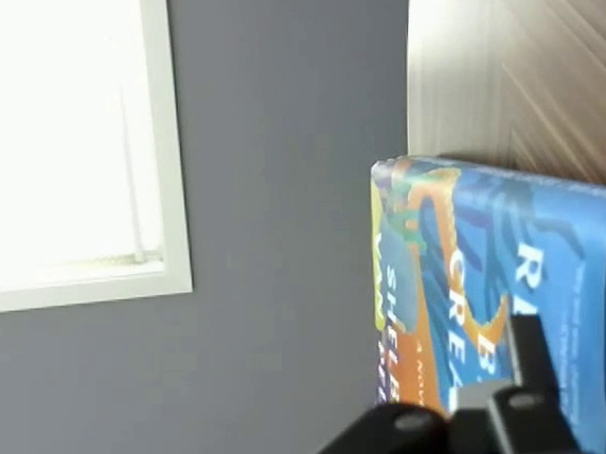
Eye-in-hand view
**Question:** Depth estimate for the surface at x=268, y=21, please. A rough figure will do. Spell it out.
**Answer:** one hundred eighty-nine centimetres

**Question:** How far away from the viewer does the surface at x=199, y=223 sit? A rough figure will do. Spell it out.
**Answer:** two hundred fourteen centimetres

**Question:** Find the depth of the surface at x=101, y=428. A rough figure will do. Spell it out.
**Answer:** two hundred forty-six centimetres

